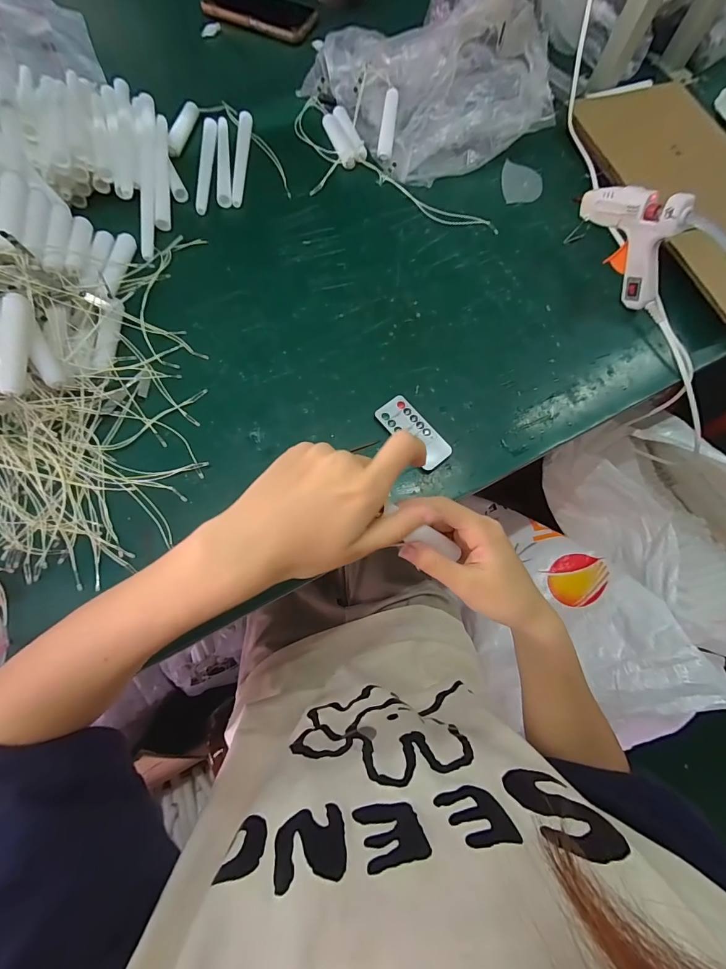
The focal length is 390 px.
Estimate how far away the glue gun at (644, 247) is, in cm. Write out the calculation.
Edges: (636, 186), (636, 310)
Real size across the line of sight ≈ 14.0 cm
Size in pixels = 310 - 186 = 124 px
Distance = focal length * real size / size in pixels = 390 * 14.0 / 124 = 44.0 cm
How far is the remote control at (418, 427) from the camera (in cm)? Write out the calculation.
Edges: (385, 404), (442, 463)
Real size across the line of sight ≈ 8.5 cm
Size in pixels = sqrt((442 - 385)^2 + (463 - 404)^2) = 82 px
Distance = focal length * real size / size in pixels = 390 * 8.5 / 82 = 40.4 cm
